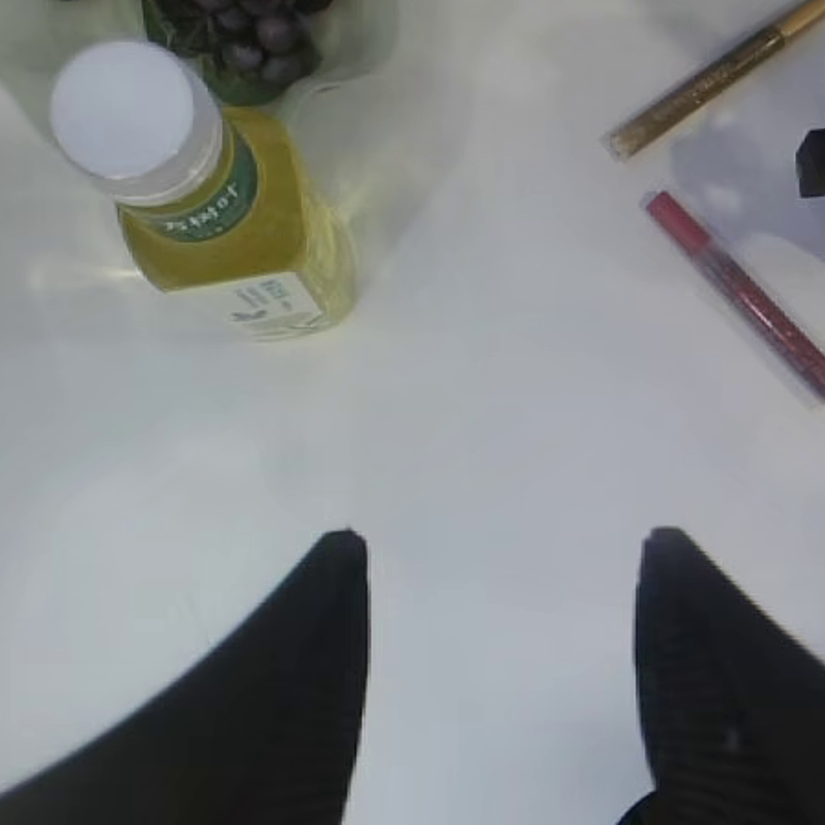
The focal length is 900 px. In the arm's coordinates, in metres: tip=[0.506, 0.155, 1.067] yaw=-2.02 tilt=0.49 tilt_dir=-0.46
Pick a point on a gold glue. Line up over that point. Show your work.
Gold glue: at (719, 72)
Going straight down, the gripper lands at: (489, 501)
Error right in the picture ≈ 0.109 m
Error up in the picture ≈ 0.207 m
Picture right, in the arm's axes = (cos(yaw), sin(yaw)) = (cos(-2.02), sin(-2.02)) = (-0.434, -0.901)
Picture up, in the arm's axes = (-sin(yaw), cos(yaw)) = (0.901, -0.434)
Move = error right · picture right + error up · picture up = 0.109 · (-0.434, -0.901) + 0.207 · (0.901, -0.434) = (0.139, -0.188) m
Target = tip + move = (0.506, 0.155) + (0.139, -0.188) = (0.645, -0.033) m
Distance to move = √(0.139² + (-0.188)²) = 0.234 m
Lined up to begin with (within 0.02 m)? 0.234 ≥ 0.02, so no
